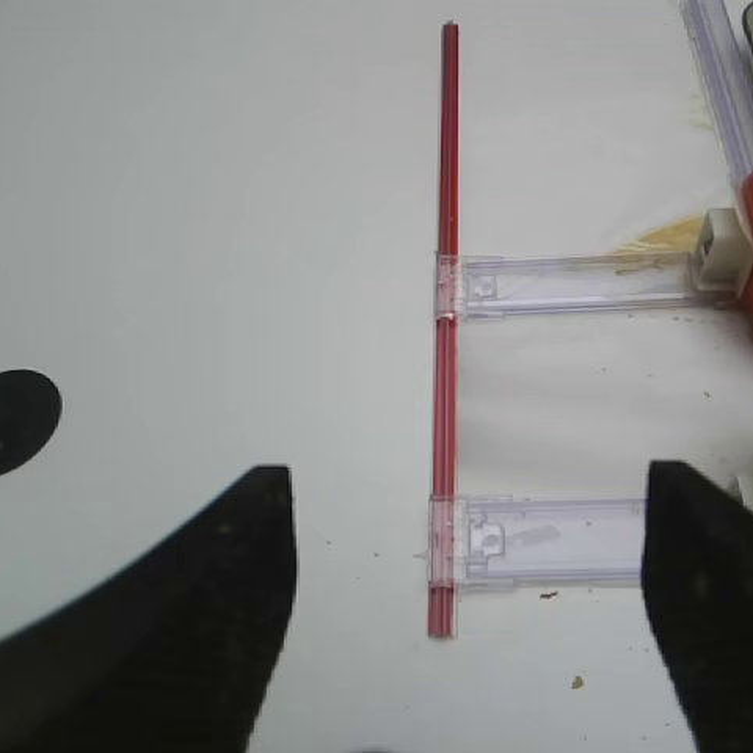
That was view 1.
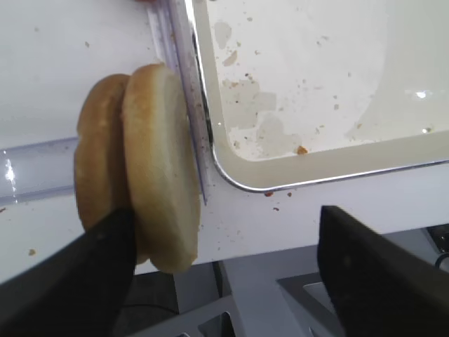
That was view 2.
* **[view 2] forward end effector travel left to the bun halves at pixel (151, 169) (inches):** 0.2
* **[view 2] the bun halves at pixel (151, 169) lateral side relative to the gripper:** left
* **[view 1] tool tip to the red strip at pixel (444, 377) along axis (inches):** 9.6
